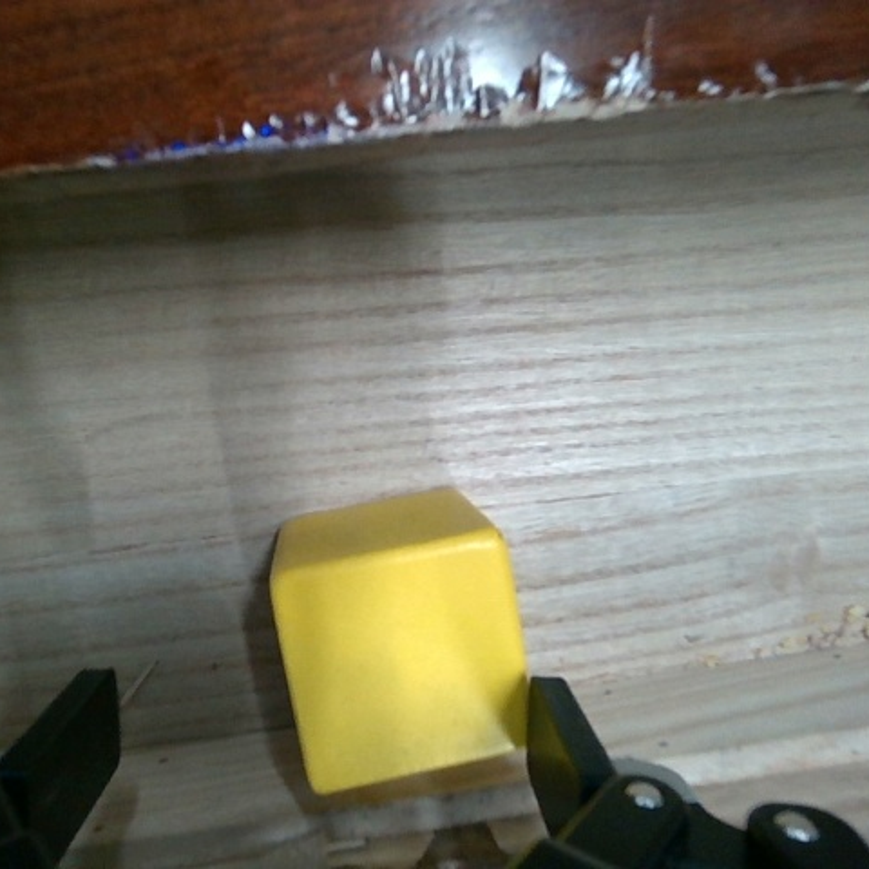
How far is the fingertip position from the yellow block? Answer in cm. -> 3.8
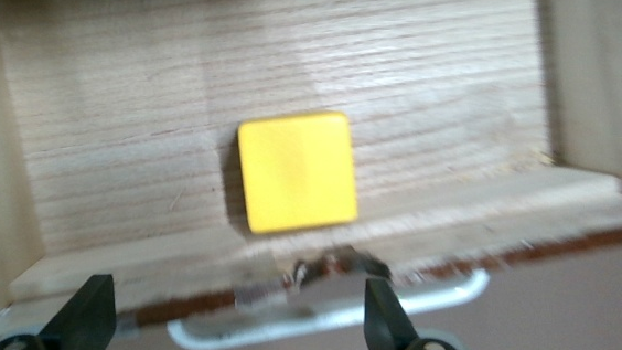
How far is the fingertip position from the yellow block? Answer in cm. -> 6.4
